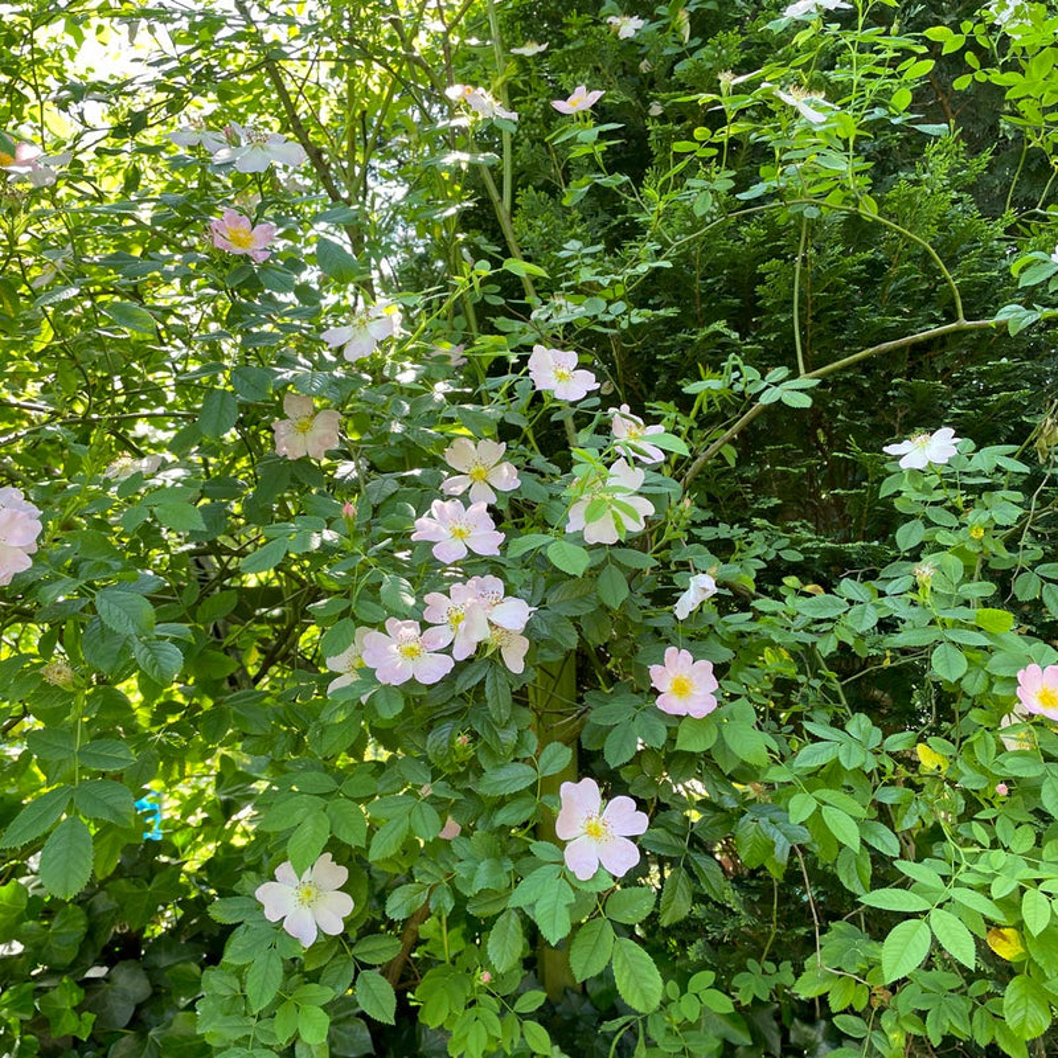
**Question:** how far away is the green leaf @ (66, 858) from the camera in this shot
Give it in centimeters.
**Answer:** 59.5 centimeters, roughly.

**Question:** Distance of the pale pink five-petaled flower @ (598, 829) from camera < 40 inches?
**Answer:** yes

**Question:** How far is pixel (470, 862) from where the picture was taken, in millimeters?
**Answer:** Somewhere near 661 millimeters.

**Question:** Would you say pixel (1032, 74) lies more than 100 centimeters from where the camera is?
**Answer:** no

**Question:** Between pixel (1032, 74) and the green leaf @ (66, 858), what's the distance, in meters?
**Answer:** Best guess: 0.776 meters.

